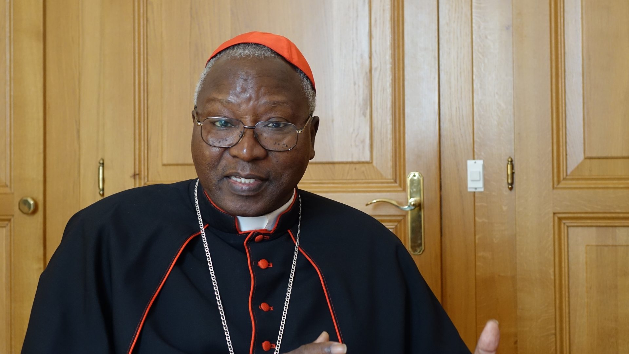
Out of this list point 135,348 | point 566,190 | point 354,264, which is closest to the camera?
point 135,348

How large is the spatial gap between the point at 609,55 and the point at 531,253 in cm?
93

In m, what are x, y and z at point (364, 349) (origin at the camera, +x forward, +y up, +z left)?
(1.53, -0.44, -0.13)

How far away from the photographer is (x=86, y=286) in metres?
1.41

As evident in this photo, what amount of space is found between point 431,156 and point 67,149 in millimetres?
1752

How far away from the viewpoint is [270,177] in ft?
4.90

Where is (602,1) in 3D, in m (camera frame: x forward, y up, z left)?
(2.59, 0.76, -1.25)

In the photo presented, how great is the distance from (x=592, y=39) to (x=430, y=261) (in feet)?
3.93

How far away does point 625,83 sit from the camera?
8.45ft

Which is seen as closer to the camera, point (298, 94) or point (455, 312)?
point (298, 94)

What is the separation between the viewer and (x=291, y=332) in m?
1.49

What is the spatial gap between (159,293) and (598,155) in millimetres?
2016

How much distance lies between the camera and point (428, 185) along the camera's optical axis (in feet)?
8.80

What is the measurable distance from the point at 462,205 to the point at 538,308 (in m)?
0.56

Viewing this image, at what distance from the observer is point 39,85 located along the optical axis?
2922mm

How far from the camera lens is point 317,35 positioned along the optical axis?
9.04 feet

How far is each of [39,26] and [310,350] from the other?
2436 mm

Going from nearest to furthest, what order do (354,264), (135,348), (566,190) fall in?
(135,348) < (354,264) < (566,190)

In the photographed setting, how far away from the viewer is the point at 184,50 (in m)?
2.85

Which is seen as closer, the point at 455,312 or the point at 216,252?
the point at 216,252

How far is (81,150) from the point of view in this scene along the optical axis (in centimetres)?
291

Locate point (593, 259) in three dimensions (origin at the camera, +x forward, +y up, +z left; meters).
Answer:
(2.60, -0.36, -1.21)

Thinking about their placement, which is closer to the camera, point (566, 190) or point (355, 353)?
point (355, 353)
